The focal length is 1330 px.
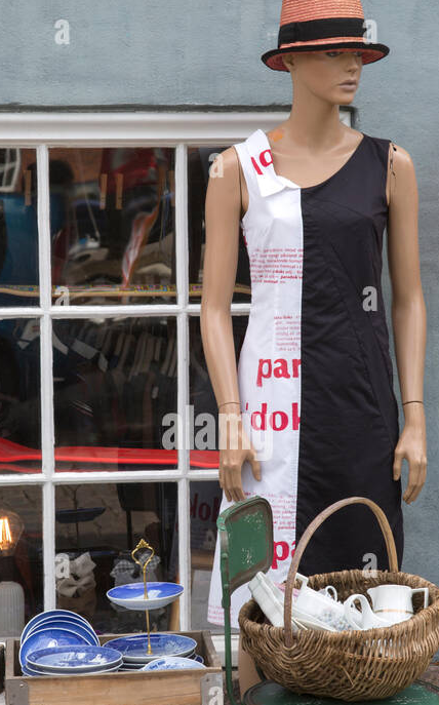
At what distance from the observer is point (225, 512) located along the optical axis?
12.0 feet

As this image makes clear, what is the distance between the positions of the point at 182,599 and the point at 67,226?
137 centimetres

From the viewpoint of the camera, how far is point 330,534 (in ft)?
13.5

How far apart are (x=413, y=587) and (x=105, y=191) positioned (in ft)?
5.93

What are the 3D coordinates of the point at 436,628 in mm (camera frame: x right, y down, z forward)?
(583, 739, 3532)

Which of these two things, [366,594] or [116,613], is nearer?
[366,594]

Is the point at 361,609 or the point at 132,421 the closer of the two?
the point at 361,609

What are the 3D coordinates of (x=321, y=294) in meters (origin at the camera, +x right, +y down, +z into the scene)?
(0.32, -0.18, 4.19)

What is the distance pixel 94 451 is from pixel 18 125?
1.14m

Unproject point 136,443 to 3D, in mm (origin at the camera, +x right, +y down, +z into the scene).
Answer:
(-293, 323, 4729)

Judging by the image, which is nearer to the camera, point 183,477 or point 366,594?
point 366,594

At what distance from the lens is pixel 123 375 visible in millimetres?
4717

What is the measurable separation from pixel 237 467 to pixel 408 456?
1.85ft

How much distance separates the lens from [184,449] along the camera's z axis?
4738mm

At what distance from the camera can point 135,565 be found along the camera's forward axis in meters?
4.73

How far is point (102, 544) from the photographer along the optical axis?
15.4 ft

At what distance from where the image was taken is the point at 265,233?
4.21 metres

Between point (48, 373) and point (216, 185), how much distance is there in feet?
3.10

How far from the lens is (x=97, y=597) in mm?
4711

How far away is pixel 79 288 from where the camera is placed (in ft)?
15.5

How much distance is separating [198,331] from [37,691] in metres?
1.63
